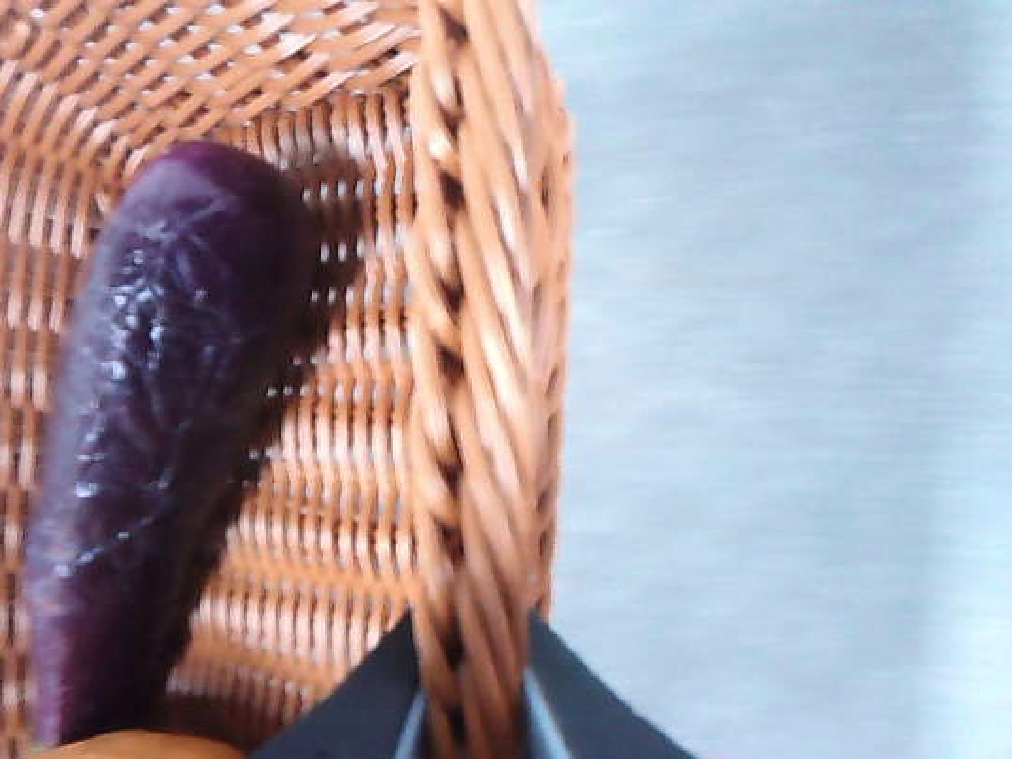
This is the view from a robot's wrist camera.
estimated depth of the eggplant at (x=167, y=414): 19.0 centimetres
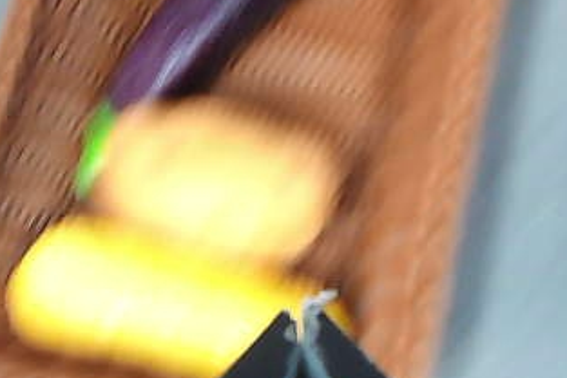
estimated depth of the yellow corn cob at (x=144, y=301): 30.9 centimetres
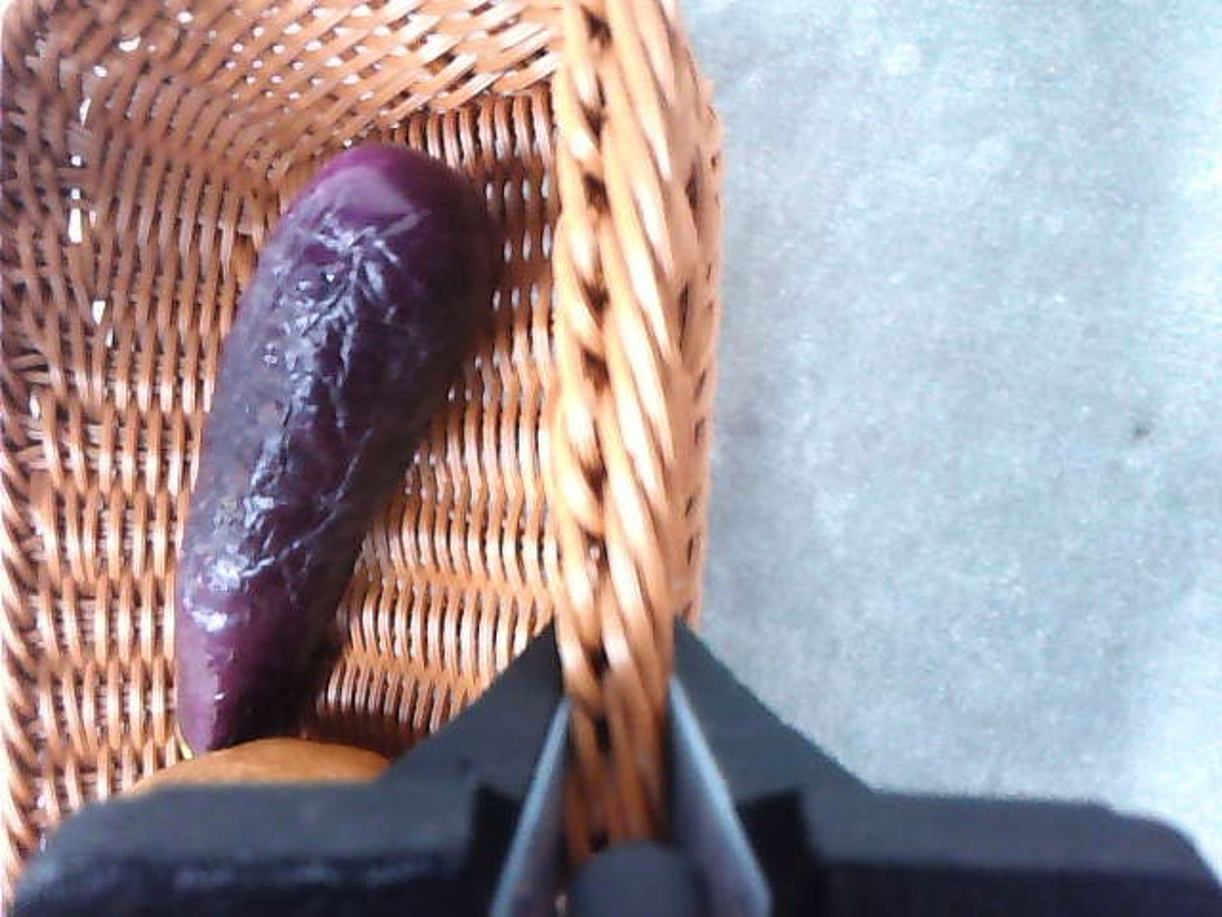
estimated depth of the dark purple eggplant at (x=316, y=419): 18.3 centimetres
